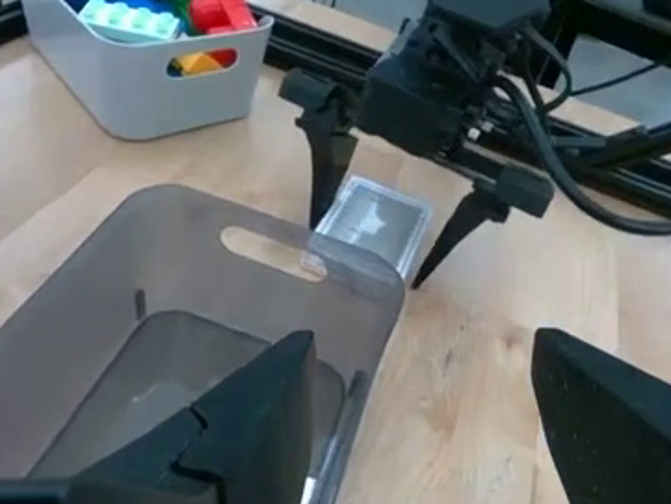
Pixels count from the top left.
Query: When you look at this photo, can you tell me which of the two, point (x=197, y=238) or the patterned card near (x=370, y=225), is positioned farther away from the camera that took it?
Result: Measured from the camera, the farther of point (x=197, y=238) and the patterned card near (x=370, y=225) is the patterned card near (x=370, y=225).
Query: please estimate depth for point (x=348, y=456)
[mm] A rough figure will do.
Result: Point (x=348, y=456) is at a depth of 299 millimeters.
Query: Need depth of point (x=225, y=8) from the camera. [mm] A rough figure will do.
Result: The depth of point (x=225, y=8) is 463 millimeters.
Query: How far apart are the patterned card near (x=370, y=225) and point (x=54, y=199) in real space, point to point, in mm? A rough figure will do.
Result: Straight-line distance, the patterned card near (x=370, y=225) to point (x=54, y=199): 206 millimeters.
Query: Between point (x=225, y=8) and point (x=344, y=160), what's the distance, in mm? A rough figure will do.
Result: The distance from point (x=225, y=8) to point (x=344, y=160) is 165 millimeters.
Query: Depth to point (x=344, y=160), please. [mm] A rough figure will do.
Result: Measured from the camera, point (x=344, y=160) is 405 millimeters away.
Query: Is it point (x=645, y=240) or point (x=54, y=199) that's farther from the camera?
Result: Of the pair point (x=645, y=240) and point (x=54, y=199), the one farther out is point (x=645, y=240).
